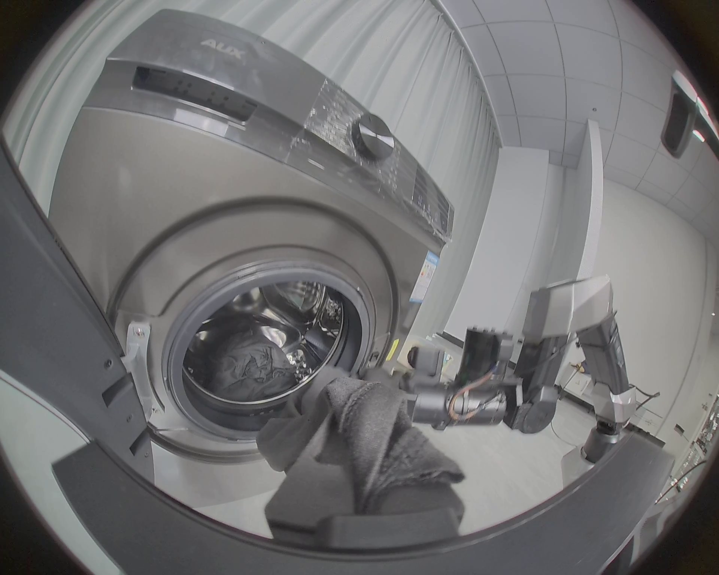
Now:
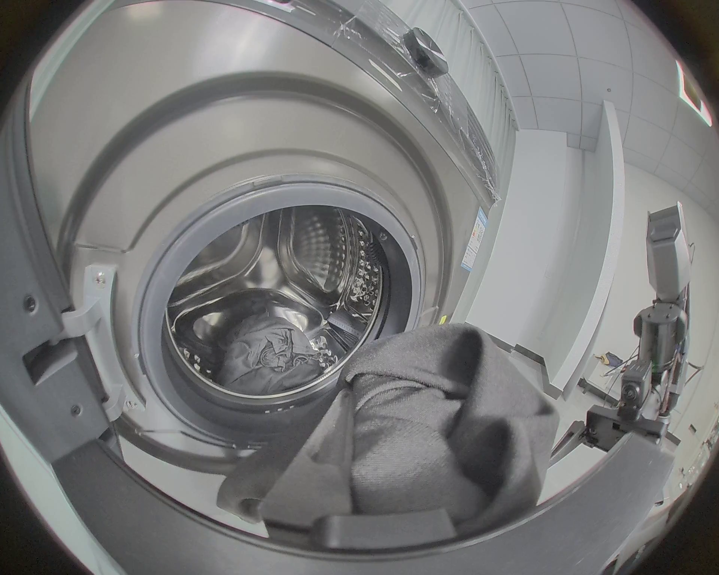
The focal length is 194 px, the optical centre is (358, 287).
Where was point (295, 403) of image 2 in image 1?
[274, 408]
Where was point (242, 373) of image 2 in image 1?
[230, 383]
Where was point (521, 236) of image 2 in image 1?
[498, 251]
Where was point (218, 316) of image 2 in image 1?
[208, 333]
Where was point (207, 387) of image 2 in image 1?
[205, 395]
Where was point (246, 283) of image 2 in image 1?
[233, 307]
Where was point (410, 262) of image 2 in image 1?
[358, 307]
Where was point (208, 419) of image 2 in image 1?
[208, 419]
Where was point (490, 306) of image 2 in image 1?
[466, 317]
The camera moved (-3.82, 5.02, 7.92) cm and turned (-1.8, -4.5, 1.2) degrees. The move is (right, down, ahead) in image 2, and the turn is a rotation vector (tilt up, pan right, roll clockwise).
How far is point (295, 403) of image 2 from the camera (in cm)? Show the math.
Match in image 1: (274, 408)
Lens distortion: too large to triangulate
Depth by eye ≈ 28.1 cm
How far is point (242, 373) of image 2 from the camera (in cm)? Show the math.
Match in image 1: (230, 383)
Lens distortion: too large to triangulate
Depth by eye ≈ 31.9 cm
